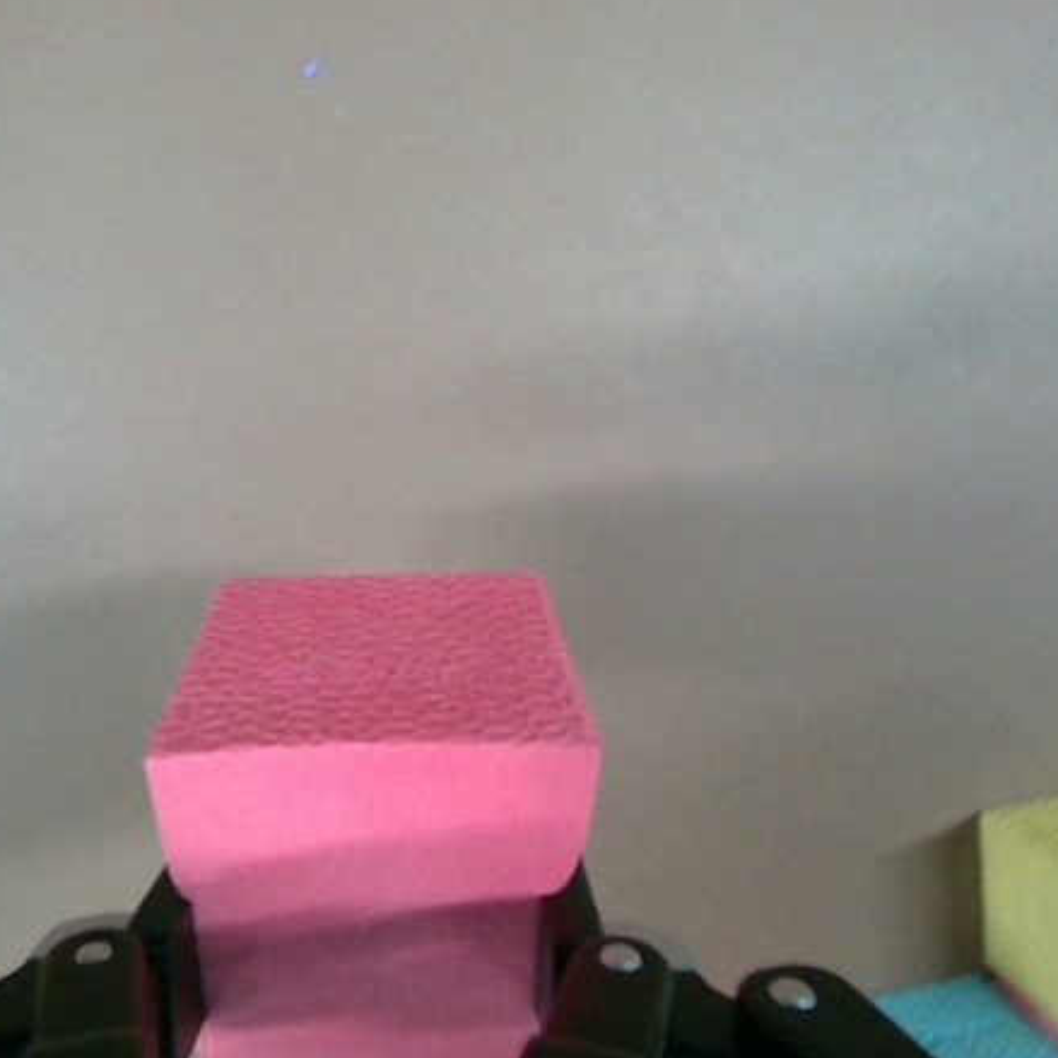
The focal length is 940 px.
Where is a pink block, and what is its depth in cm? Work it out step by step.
Location: (374, 745)
Edge pixels: (160, 832), (589, 815)
Apparent span = √((589 - 160)² + (832 - 815)²) = 429 px
Physical span ≈ 5.7 cm
Depth = focal length · physical span / apparent span = 940 · 5.7 / 429 = 12.5 cm
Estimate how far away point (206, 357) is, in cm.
29.4
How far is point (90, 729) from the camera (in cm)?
31.0
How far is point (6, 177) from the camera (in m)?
0.280
